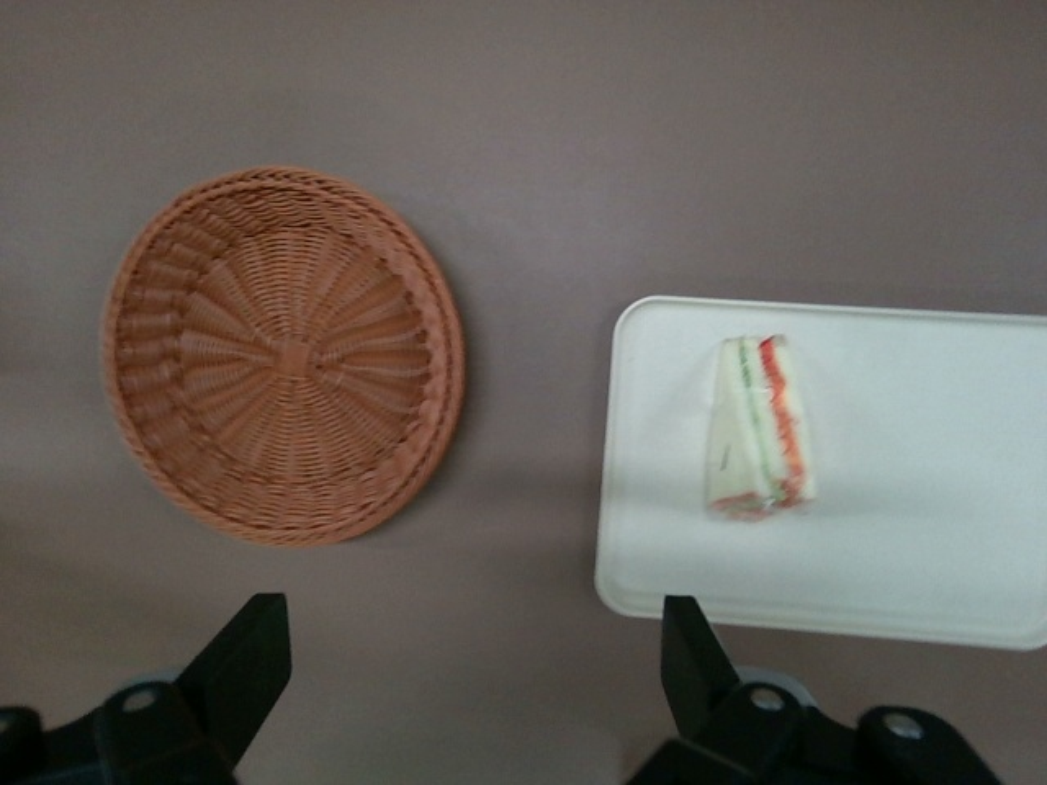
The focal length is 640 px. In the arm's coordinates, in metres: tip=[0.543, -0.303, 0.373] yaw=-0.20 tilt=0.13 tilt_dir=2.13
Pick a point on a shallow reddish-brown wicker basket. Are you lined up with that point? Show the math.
Shallow reddish-brown wicker basket: at (282, 342)
Spot straight below the gripper: (551, 431)
Offset right in the image ≈ -0.224 m
Offset up in the image ≈ 0.076 m
Image right, in the arm's axes = (cos(yaw), sin(yaw)) = (cos(-0.20), sin(-0.20)) = (0.980, -0.199)
Image up, in the arm's axes = (-sin(yaw), cos(yaw)) = (0.199, 0.980)
Move = offset right × image right + offset up × image up = -0.224 × (0.980, -0.199) + 0.076 × (0.199, 0.980) = (-0.204, 0.119) m
New position = tip + move = (0.543, -0.303) + (-0.204, 0.119) = (0.339, -0.184) m
Distance to move = √((-0.204)² + 0.119²) = 0.236 m
Lined up (within 0.02 m)? 0.236 ≥ 0.02, so no
